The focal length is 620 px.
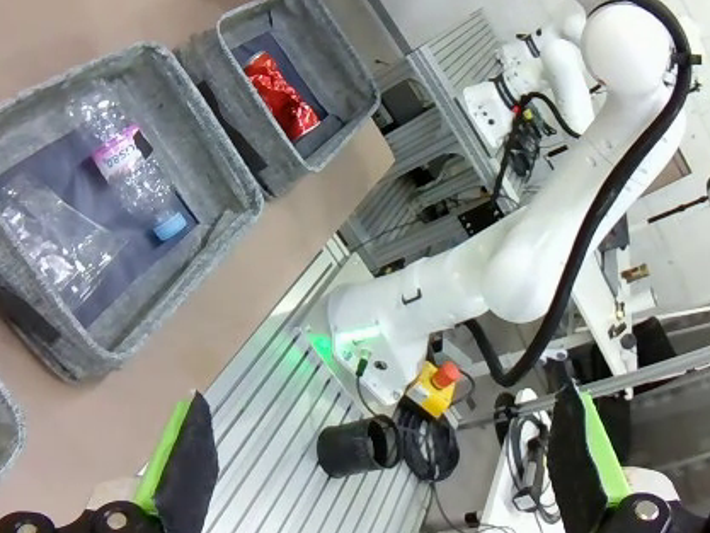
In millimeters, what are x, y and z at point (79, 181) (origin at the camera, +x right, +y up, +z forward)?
(-266, 81, 551)

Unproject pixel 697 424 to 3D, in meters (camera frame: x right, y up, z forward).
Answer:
(1.877, -0.879, 2.962)

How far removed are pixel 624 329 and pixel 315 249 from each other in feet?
6.063

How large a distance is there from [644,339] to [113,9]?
8.689ft

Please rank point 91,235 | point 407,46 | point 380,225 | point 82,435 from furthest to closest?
1. point 407,46
2. point 380,225
3. point 91,235
4. point 82,435

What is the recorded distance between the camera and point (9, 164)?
490 millimetres

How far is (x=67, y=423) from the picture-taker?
0.472 m

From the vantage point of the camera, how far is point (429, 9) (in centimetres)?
340.5

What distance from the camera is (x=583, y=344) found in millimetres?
2350

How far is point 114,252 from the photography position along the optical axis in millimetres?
544

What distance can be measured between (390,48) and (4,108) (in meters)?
3.402

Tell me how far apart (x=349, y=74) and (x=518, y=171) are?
123.8 centimetres

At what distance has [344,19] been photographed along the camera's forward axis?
3244mm

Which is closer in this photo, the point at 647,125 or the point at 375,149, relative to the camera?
the point at 647,125

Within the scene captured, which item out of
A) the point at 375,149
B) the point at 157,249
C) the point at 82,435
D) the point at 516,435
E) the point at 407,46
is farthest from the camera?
the point at 407,46

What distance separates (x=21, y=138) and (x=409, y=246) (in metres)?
1.864

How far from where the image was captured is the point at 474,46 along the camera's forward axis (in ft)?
7.561

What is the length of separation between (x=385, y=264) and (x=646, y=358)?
1298mm

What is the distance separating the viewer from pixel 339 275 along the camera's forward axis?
1074 mm

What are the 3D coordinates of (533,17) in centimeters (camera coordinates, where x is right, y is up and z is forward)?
(101.6, 140.0, 320.3)

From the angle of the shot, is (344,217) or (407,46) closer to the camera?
(344,217)

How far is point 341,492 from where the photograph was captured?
0.910m
